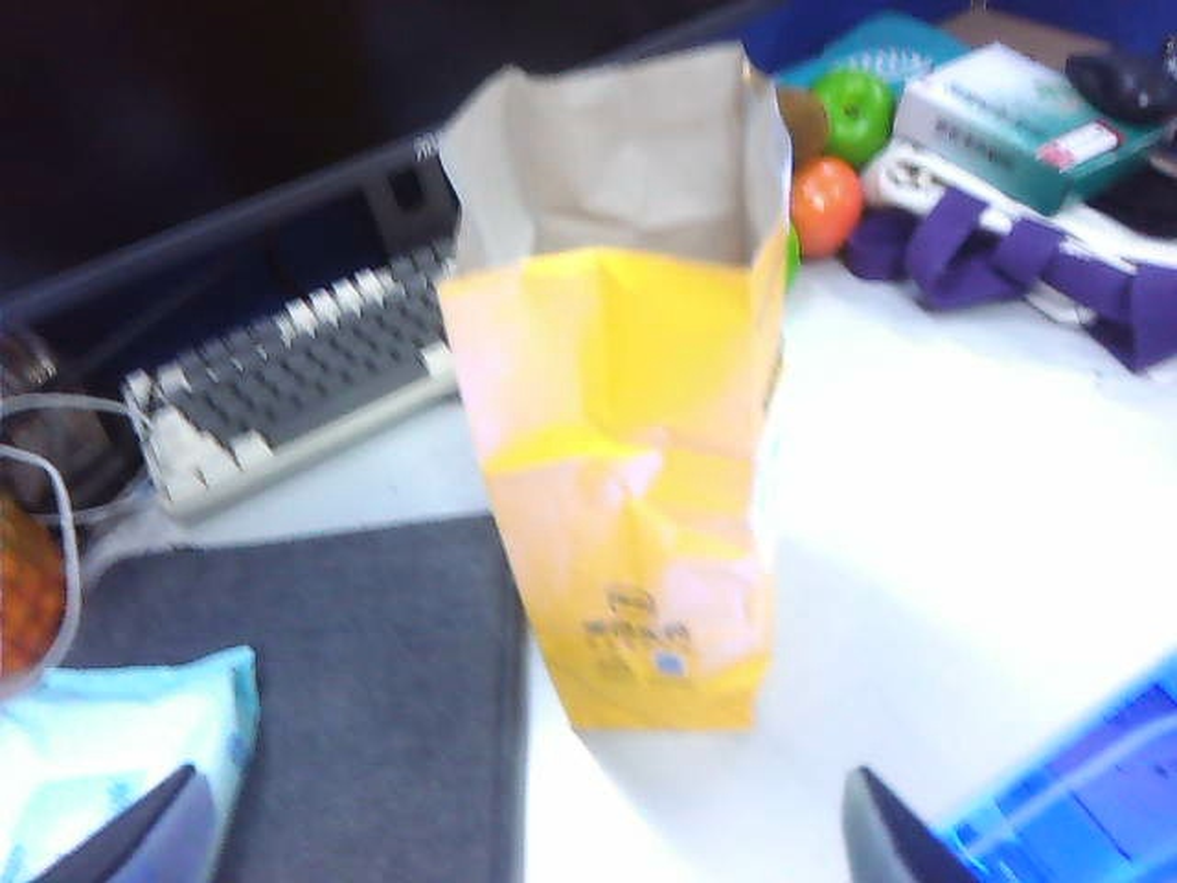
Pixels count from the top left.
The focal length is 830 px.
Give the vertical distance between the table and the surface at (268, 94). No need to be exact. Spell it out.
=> twenty-four centimetres
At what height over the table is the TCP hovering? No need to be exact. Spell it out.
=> thirty-two centimetres
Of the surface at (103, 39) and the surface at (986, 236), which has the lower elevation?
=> the surface at (986, 236)
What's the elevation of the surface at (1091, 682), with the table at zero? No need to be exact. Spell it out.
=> zero centimetres
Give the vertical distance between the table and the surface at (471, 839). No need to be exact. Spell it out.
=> two centimetres
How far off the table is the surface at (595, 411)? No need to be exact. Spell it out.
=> twenty-two centimetres
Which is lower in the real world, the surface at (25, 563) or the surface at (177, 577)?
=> the surface at (177, 577)
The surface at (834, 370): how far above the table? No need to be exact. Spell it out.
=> zero centimetres
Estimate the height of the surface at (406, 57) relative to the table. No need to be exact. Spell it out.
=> twenty-three centimetres
